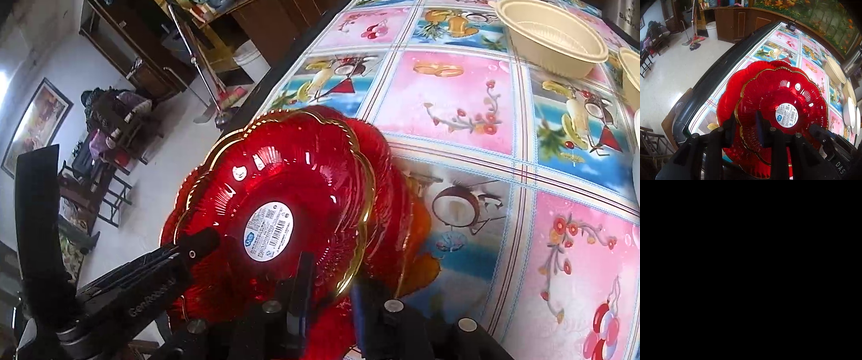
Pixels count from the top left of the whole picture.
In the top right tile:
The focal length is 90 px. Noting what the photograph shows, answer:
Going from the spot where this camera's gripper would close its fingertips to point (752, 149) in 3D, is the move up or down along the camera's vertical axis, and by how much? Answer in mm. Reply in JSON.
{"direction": "down", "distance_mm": 40}

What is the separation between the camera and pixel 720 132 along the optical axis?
0.071 metres

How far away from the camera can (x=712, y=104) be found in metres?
0.151

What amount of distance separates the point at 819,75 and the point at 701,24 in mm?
2218

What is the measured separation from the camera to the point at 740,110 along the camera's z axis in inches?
4.33

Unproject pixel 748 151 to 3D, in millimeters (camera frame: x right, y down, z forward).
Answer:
(2, 77, 87)

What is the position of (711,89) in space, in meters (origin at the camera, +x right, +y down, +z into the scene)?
(-0.072, -0.003, 0.166)

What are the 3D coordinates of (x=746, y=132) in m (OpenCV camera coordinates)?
(-0.001, 0.056, 0.104)

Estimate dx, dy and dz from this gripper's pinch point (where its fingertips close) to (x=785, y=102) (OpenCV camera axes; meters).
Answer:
(0.069, -0.014, 0.008)

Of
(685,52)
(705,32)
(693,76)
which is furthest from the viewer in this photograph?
(705,32)

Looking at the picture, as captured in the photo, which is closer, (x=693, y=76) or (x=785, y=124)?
(x=785, y=124)

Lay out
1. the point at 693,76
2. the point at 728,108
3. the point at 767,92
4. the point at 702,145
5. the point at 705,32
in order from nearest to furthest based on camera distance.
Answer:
the point at 702,145 → the point at 728,108 → the point at 767,92 → the point at 693,76 → the point at 705,32

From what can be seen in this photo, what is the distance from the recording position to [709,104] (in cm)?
15.1

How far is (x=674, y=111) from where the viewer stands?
31.7 centimetres

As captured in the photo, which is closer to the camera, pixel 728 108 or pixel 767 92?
pixel 728 108

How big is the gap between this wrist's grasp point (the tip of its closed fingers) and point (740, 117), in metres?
0.024

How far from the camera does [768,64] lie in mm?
145

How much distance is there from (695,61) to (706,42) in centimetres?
57.5

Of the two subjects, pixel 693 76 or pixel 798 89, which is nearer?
pixel 798 89

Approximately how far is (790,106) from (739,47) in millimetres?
211

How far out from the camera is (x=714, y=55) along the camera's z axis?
4.150 feet

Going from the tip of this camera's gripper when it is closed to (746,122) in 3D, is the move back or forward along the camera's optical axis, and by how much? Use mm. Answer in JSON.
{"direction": "back", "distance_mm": 20}

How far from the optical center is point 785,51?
0.251 meters

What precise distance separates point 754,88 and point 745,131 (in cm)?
6.5

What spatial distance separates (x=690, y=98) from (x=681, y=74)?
132.0cm

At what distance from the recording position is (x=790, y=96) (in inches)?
5.66

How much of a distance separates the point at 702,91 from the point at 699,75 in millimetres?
1102
